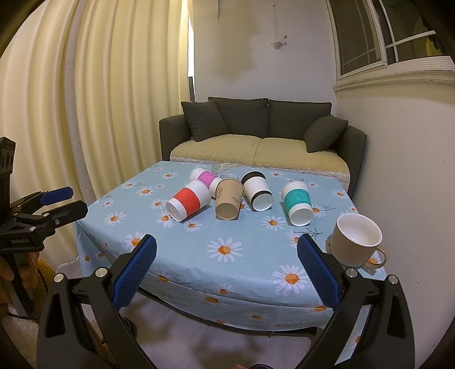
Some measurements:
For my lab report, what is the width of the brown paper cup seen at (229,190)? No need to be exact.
2 in
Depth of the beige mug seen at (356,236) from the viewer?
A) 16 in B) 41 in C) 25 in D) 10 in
D
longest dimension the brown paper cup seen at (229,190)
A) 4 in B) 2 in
A
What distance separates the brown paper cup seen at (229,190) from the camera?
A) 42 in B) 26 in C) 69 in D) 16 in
D
